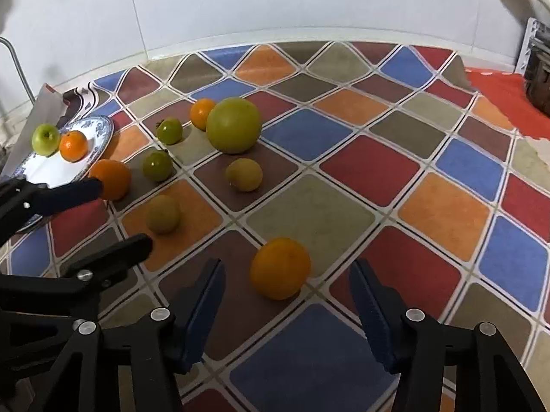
Q: A speaker who always confuses left and right asks for 'the left one' of the lone orange at (280, 267) and the large orange at (111, 178) in this picture. Which do they actually want, the lone orange at (280, 267) or the large orange at (111, 178)?
A: the lone orange
Q: Suppose the wrist-camera picture is spun 180 degrees. Of the large orange at (111, 178) or the lone orange at (280, 267), which ends up closer to the image's top?
A: the lone orange
